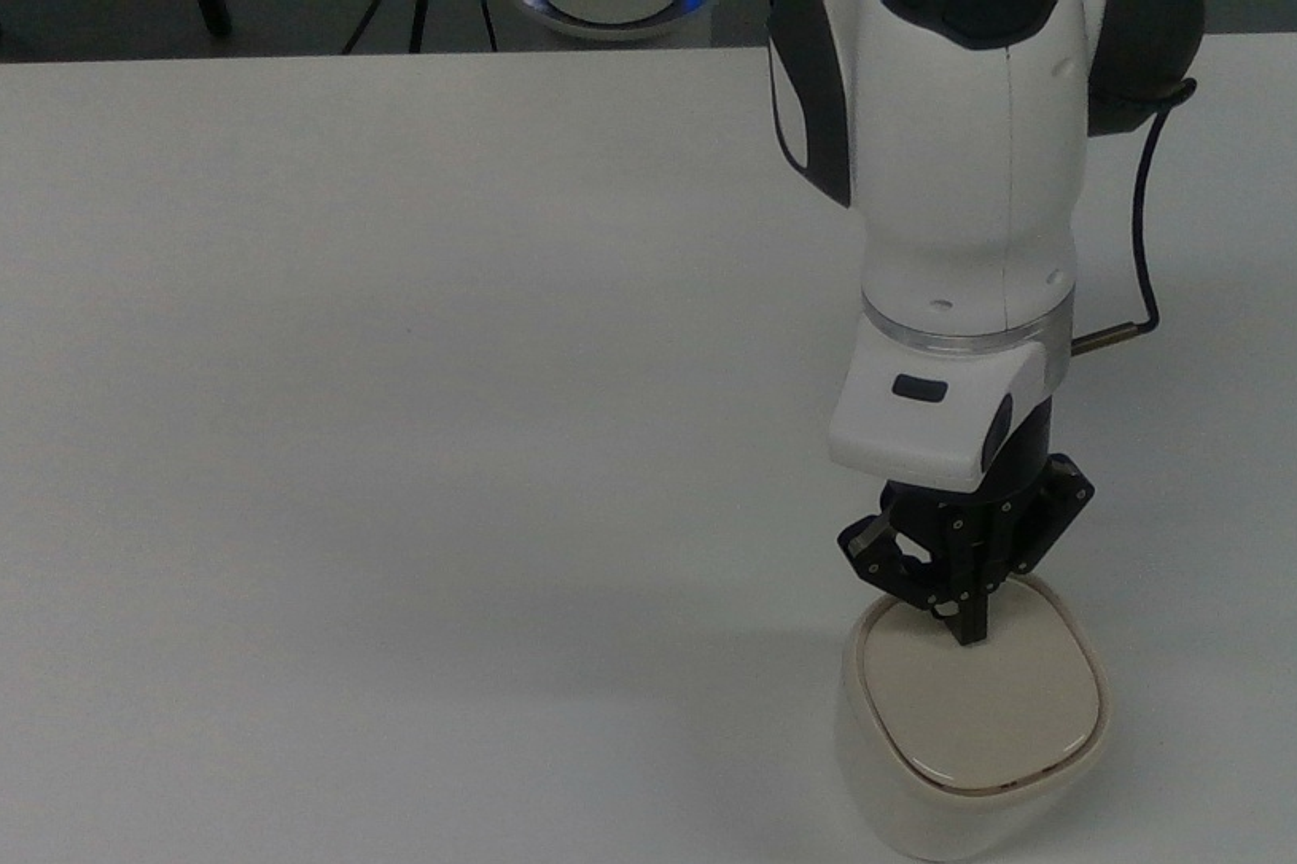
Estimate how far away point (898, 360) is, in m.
0.571
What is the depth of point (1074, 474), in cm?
69.3
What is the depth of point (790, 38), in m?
0.572
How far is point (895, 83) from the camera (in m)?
0.494
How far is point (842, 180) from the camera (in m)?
0.573
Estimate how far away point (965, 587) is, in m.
0.711
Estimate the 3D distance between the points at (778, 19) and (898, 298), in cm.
13.0
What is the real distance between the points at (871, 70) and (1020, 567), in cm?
29.0
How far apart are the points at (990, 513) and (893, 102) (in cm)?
23.4
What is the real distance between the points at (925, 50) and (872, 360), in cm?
13.1
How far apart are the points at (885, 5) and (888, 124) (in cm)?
4.0
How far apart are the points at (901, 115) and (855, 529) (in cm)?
23.4
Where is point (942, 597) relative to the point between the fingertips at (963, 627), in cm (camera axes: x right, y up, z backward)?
-1.6, 1.7, 3.6
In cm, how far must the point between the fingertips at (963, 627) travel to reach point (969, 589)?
4.7
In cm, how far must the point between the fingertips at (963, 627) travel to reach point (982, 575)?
5.4
